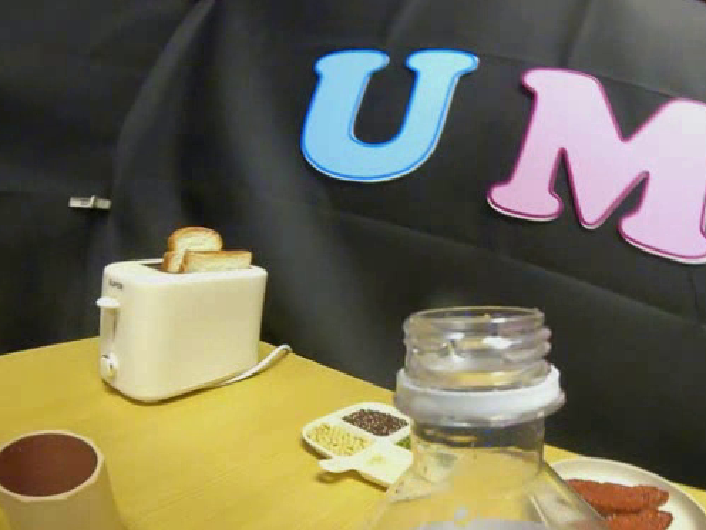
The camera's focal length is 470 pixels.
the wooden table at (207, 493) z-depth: 13.8 inches
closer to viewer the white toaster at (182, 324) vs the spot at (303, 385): The white toaster at (182, 324)
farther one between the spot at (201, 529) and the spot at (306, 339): The spot at (306, 339)
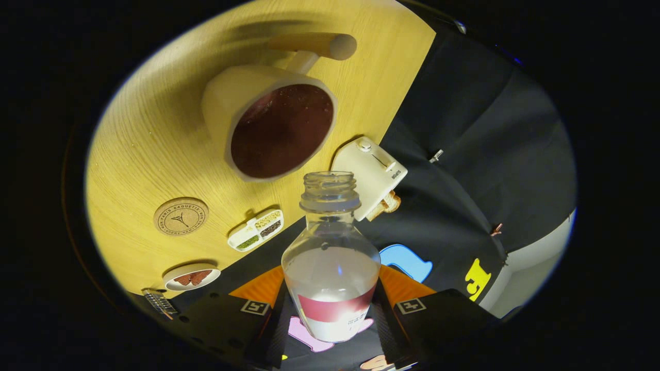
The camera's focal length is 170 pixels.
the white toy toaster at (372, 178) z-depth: 14.3 inches
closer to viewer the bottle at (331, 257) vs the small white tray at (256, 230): The bottle
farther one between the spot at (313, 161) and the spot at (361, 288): The spot at (313, 161)
